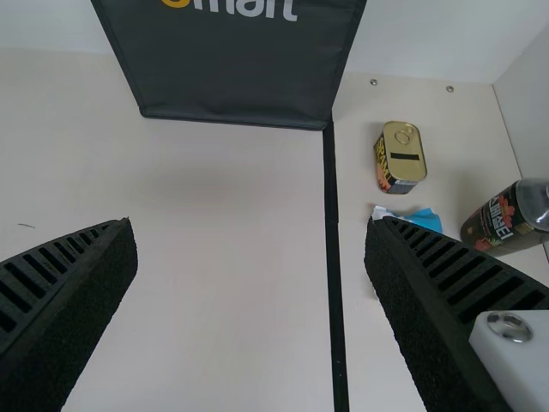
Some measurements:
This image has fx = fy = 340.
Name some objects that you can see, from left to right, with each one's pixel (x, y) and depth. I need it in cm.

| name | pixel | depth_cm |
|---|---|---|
| black fabric bin | [268, 63] | 42.7 |
| spam can | [401, 163] | 46.6 |
| blue and white packet | [426, 218] | 45.1 |

